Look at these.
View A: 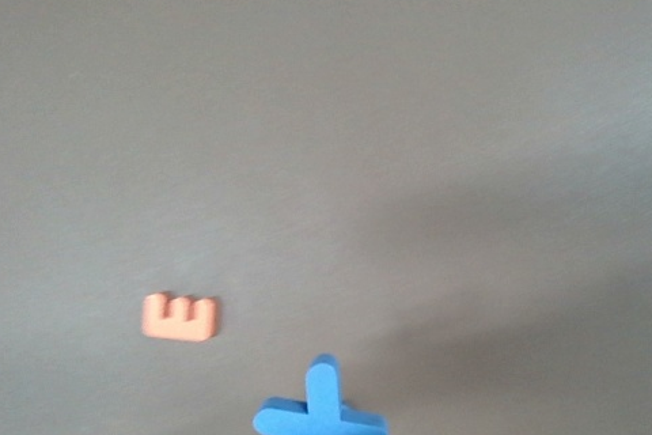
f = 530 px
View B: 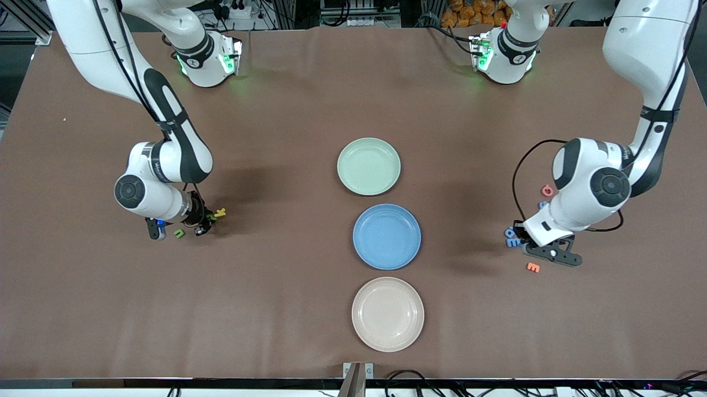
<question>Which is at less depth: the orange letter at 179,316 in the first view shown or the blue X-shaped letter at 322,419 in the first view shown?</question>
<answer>the blue X-shaped letter</answer>
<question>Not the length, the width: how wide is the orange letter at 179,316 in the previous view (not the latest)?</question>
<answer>approximately 21 mm</answer>
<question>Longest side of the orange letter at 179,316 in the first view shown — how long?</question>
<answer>approximately 36 mm</answer>
